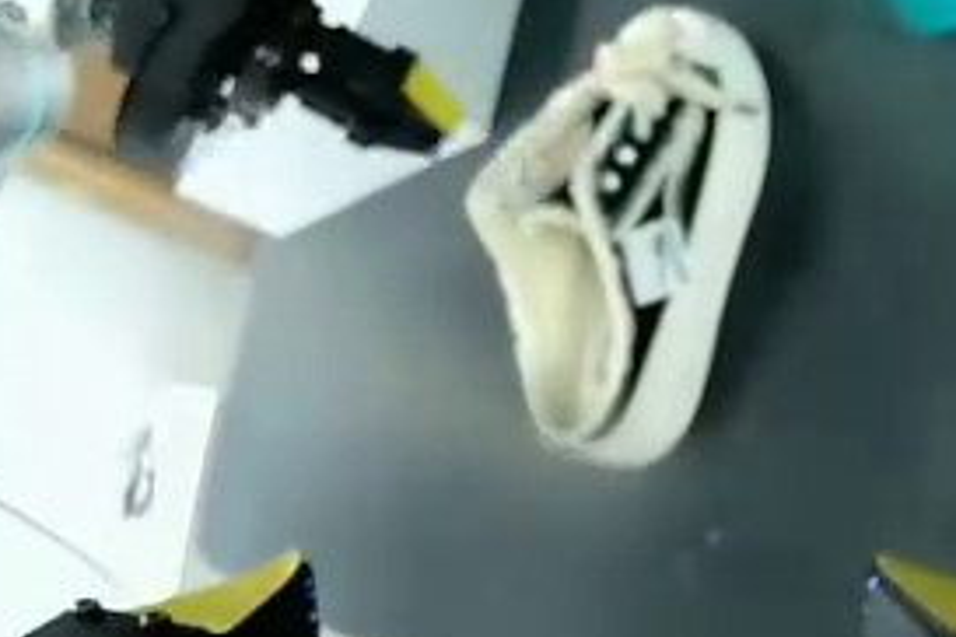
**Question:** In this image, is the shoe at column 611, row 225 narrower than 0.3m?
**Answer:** Yes

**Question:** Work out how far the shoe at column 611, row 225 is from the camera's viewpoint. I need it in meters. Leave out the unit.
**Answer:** 0.321

